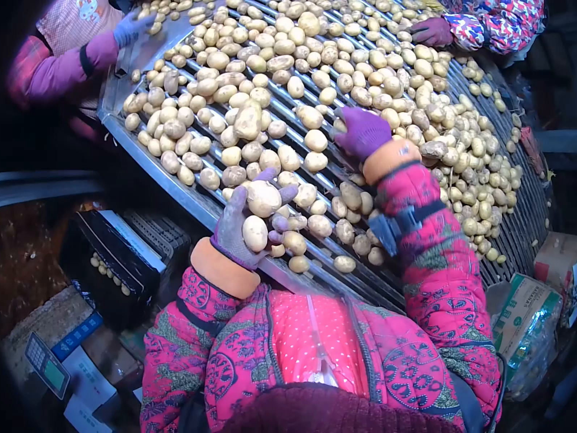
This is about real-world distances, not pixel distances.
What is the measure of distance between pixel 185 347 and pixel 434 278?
1.201 ft

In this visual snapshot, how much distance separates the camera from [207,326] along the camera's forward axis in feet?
0.97

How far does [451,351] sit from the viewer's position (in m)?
0.15

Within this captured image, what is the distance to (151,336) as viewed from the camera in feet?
0.86

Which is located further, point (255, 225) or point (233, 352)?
point (255, 225)

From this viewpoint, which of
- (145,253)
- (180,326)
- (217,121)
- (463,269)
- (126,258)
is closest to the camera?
(463,269)

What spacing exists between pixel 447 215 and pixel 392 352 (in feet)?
0.66

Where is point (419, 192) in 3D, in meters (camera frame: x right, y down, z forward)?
(0.182, -0.034, 0.272)

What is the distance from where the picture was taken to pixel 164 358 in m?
0.23

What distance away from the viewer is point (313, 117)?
1.298ft

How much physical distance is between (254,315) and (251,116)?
32.2 centimetres

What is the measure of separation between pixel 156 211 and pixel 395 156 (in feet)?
3.88

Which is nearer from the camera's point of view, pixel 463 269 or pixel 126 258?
pixel 463 269

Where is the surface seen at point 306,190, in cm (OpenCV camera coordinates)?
(3.3, -4.8, 41.0)

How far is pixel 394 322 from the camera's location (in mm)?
221

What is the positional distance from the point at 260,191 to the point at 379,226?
0.618ft

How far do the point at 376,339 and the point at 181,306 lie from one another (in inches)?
11.24

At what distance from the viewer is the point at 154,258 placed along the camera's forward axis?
795 mm

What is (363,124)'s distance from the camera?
32.3cm

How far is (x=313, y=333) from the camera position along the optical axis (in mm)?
219

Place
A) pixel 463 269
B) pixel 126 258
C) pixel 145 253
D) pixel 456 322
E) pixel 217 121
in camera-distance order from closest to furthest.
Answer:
1. pixel 456 322
2. pixel 463 269
3. pixel 217 121
4. pixel 126 258
5. pixel 145 253

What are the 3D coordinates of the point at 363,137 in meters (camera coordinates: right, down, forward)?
(0.115, -0.125, 0.321)
